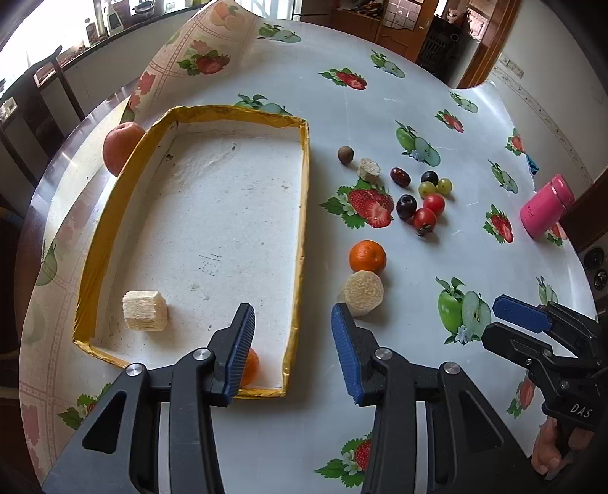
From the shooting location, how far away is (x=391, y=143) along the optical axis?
319 millimetres

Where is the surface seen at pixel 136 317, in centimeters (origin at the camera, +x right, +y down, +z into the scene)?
(-13.1, 5.6, 14.5)

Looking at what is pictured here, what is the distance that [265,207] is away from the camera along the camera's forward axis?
0.793 feet

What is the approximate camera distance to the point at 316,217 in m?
0.249

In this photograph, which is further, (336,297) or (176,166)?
(176,166)

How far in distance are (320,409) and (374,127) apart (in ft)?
1.216

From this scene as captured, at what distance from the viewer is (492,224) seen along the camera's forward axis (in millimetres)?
288

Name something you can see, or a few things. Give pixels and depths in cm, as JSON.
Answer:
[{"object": "yellow-rimmed tray", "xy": [300, 211], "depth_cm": 20.6}, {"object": "pale cut block", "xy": [146, 314], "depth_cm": 14.8}, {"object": "cut cylinder", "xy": [362, 292], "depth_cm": 18.8}]

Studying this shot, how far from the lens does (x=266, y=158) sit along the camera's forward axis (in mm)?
272

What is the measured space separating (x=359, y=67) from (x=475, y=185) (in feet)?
1.053

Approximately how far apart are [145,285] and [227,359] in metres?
0.165

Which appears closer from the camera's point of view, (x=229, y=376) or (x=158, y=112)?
(x=229, y=376)

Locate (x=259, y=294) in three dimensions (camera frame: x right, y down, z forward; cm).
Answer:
(-3.9, 4.2, 20.1)

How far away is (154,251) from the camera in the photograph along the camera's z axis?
201 mm

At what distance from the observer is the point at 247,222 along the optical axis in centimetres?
23.1

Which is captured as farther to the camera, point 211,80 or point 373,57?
point 373,57

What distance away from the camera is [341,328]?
0.320ft

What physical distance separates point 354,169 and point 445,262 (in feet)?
0.540
